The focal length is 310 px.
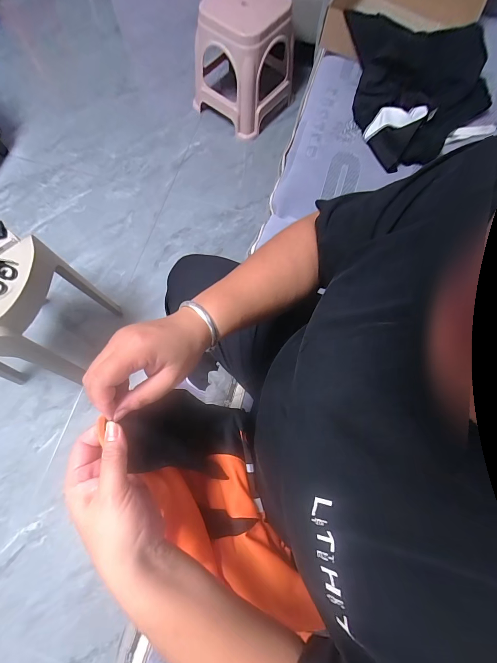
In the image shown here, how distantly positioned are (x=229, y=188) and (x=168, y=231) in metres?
0.334

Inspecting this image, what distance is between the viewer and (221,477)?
1.232ft

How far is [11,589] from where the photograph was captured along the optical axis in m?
0.769

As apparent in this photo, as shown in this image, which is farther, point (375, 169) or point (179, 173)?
point (179, 173)

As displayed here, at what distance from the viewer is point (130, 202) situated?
4.155 feet

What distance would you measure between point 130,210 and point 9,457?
994mm

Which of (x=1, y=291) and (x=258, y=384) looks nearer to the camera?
(x=258, y=384)

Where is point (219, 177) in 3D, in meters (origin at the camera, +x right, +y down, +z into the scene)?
(-0.129, -0.634, 1.349)

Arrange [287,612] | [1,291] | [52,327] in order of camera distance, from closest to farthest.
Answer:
[287,612] < [1,291] < [52,327]

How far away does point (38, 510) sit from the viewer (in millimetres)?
842

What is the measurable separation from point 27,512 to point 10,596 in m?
0.213

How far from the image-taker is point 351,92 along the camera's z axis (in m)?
0.785

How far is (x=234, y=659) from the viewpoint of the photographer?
0.747 feet

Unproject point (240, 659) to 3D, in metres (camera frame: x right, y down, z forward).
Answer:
(-0.007, 0.265, 0.228)

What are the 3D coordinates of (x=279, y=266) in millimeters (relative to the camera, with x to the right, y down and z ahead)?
(34, -74, 372)

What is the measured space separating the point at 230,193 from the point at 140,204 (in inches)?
14.70

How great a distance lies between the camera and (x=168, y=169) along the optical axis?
1286 millimetres

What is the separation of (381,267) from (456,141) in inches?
27.44

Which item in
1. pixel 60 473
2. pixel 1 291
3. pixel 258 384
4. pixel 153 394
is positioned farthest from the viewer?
pixel 60 473

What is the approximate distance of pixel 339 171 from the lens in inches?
29.37

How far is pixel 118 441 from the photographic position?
0.849ft

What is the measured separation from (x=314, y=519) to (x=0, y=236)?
2.578 feet
